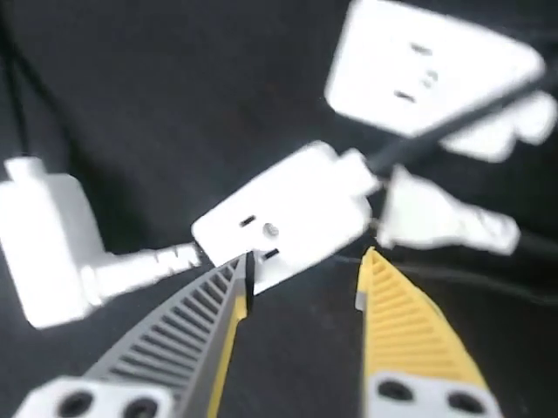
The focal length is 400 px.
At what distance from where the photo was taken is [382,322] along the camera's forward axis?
0.311ft

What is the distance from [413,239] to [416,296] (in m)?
0.02

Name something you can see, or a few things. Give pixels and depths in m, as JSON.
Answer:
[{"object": "white socket block", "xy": [279, 213], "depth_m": 0.114}, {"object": "white two-prong plug", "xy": [436, 222], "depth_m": 0.114}]

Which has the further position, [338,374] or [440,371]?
[338,374]

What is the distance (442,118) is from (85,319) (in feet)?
0.47

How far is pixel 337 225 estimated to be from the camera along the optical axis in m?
0.11

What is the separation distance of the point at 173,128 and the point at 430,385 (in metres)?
0.10

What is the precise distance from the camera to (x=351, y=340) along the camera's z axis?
13.7cm

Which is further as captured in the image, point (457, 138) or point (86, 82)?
point (86, 82)

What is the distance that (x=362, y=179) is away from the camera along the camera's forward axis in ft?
0.34

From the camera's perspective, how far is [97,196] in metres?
0.14

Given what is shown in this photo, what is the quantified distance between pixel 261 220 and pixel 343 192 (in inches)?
0.99

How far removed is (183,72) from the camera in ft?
0.43

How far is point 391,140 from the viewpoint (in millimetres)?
122

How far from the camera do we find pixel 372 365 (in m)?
0.08

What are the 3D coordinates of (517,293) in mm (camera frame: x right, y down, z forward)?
(77, 28, 124)

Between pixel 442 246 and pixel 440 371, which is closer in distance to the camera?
pixel 440 371

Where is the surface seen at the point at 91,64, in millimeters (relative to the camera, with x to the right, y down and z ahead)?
(-60, -47, 135)
